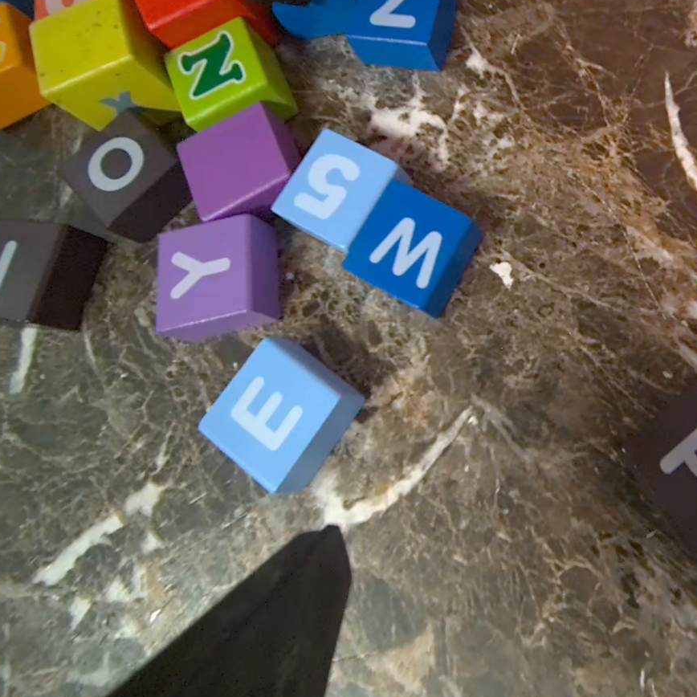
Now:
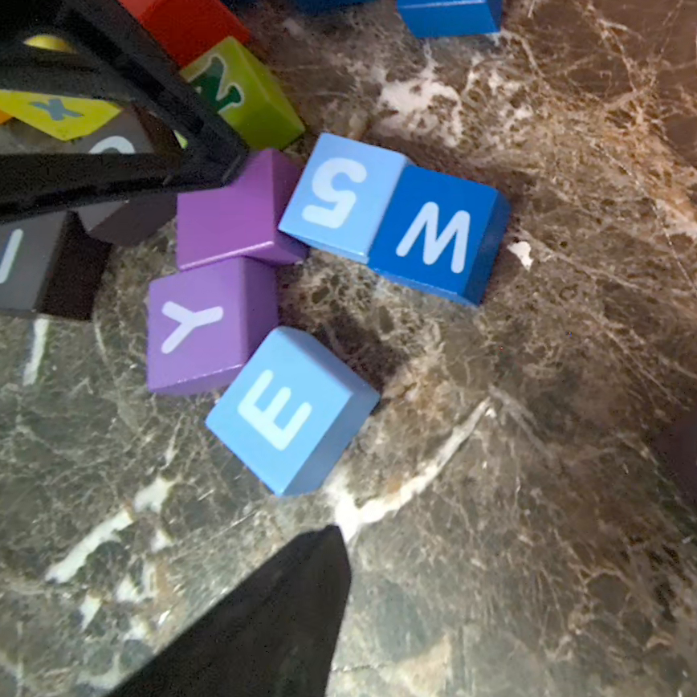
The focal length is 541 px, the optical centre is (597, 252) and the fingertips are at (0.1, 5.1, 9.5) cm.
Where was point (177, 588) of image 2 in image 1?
[168, 588]
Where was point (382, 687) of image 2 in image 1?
[368, 676]
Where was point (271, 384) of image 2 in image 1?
[263, 389]
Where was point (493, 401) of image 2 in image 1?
[475, 410]
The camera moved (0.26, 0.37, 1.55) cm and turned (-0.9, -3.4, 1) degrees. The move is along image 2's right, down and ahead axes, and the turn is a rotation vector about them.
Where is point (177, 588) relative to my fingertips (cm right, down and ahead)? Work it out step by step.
In image 1: (168, 588)
Lens distortion: small
With the camera's turn undone = (168, 588) rotated by (0.9, 3.4, -1) degrees = (227, 569)
Shift in x = 227 - 177 = 50 px
Pixels from centre = 227 - 597 = -370 px
Depth = (focal length * move right - pixels from centre * move ahead) / shift = (541 * 0.26 - (-370) * 1.55) / 50 = (140.66 - (-573.5)) / 50 = 714.16 / 50 = 14.3 cm
Right of the camera ≈ -11.1 cm
Down from the camera ≈ 8.3 cm
Offset = (right, down, depth) - fingertips = (-11.1, 8.3, 14.3) - (0.1, 5.1, 9.5) = (-11.2, 3.2, 4.8) cm
Would the fingertips close on that exact spot? no
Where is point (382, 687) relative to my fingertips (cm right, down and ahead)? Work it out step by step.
In image 1: (368, 676)
Lens distortion: small
With the camera's turn undone = (368, 676) rotated by (0.9, 3.4, -1) degrees = (414, 657)
Shift in x = 414 - 382 = 32 px
Pixels from centre = 414 - 597 = -183 px
Depth = (focal length * move right - pixels from centre * move ahead) / shift = (541 * 0.26 - (-183) * 1.55) / 32 = (140.66 - (-283.65)) / 32 = 424.31 / 32 = 13.3 cm
Right of the camera ≈ -5.3 cm
Down from the camera ≈ 10.0 cm
Offset = (right, down, depth) - fingertips = (-5.3, 10.0, 13.3) - (0.1, 5.1, 9.5) = (-5.4, 4.9, 3.8) cm
Would the fingertips close on that exact spot? no
